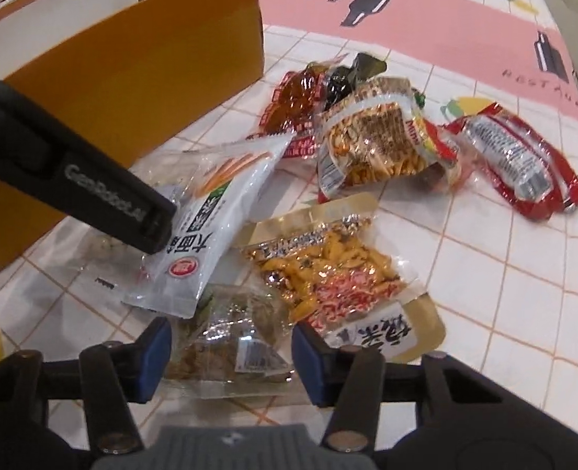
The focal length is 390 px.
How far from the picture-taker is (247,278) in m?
0.233

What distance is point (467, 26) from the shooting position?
0.460m

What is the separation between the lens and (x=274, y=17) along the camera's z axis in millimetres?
467

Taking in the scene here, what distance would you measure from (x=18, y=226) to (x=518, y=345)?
341mm

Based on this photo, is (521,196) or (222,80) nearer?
(521,196)

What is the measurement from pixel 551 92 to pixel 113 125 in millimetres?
465

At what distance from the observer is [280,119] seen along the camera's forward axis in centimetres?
30.9

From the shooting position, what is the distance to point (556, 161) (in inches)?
10.79

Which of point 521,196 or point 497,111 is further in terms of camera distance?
point 497,111

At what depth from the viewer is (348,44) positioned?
1.358ft

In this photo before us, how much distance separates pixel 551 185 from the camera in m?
0.260

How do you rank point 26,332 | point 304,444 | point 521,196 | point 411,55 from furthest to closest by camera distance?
point 411,55, point 521,196, point 26,332, point 304,444

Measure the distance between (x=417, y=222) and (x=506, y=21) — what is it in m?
0.482

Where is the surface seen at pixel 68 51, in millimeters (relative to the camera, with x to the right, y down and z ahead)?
(-144, -126, 212)

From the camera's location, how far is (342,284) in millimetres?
222

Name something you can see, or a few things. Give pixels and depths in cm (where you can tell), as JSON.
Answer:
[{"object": "white packet", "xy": [208, 224]}, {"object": "gold packet", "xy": [339, 282], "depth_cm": 22.2}]

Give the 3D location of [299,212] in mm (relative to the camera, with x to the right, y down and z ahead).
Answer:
(7, -14, 251)

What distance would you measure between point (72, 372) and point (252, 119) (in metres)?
0.287
